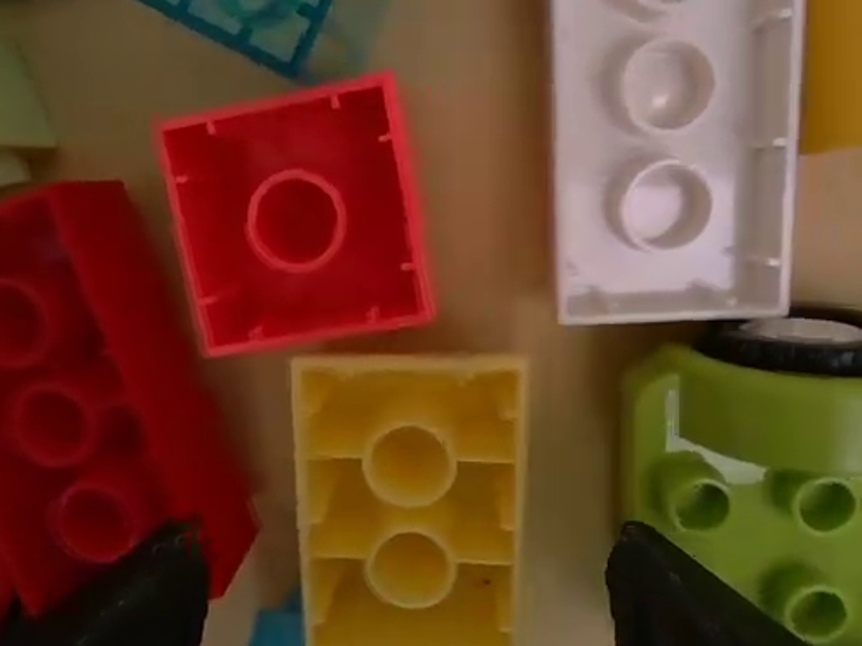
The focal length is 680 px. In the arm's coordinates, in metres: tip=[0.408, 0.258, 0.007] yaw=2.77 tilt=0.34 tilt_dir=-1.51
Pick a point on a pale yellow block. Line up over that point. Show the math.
Pale yellow block: pixel (408, 441)
Spot straight below the gripper: (408, 549)
Gap right in the picture ≈ 0.000 m
Gap up in the picture ≈ 0.016 m
Picture right, in the arm's axes = (cos(yaw), sin(yaw)) = (cos(2.77), sin(2.77)) = (-0.932, 0.363)
Picture up, in the arm's axes = (-sin(yaw), cos(yaw)) = (-0.363, -0.932)
Move = gap right · picture right + gap up · picture up = 0.000 · (-0.932, 0.363) + 0.016 · (-0.363, -0.932) = (-0.006, -0.015) m
New position = tip + move = (0.408, 0.258) + (-0.006, -0.015) = (0.402, 0.243) m
Length of the move = √((-0.006)² + (-0.015)²) = 0.016 m
Lined up before the move (within 0.02 m)? 0.016 < 0.02, so yes
